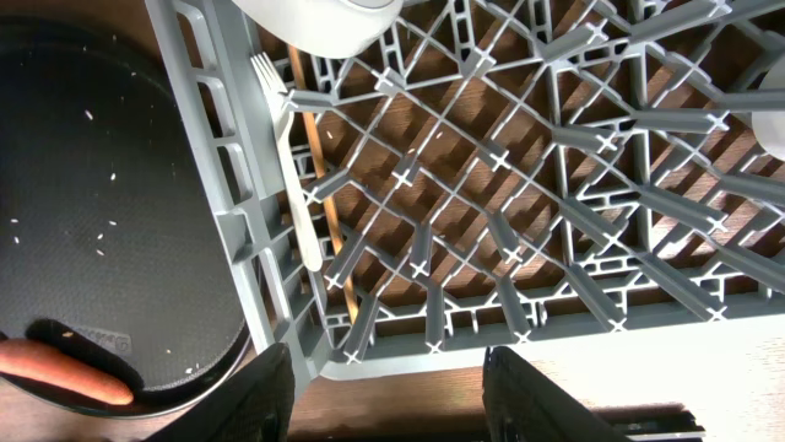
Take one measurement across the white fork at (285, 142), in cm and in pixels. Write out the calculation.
Physical size ≈ 16.0 cm
Edges: (263, 53), (318, 269)
Size in pixels = √((318 - 263)² + (269 - 53)²) = 223 px
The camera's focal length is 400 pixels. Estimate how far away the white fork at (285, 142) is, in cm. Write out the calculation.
Distance = focal length · physical size / size in pixels = 400 · 16.0 / 223 = 28.7 cm
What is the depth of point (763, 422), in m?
0.326
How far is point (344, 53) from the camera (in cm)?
19.3
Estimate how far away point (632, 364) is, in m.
0.327
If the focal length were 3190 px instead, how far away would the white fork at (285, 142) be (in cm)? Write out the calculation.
Distance = focal length · physical size / size in pixels = 3190 · 16.0 / 223 = 228.9 cm
